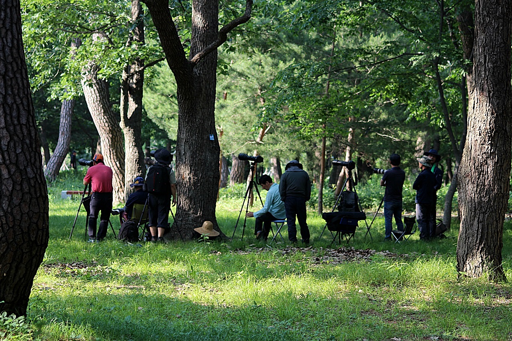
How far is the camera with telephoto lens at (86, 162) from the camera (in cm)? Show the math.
Edges: (78, 161), (93, 164)
Actual size ~ 31.7 cm
Size in the image = sqrt((93 - 78)**2 + (164 - 161)**2) = 15 px
Focal length ~ 1020 px
Depth = focal length * actual size / size in the image = 1020 * 31.7 / 15 = 2155.6 cm
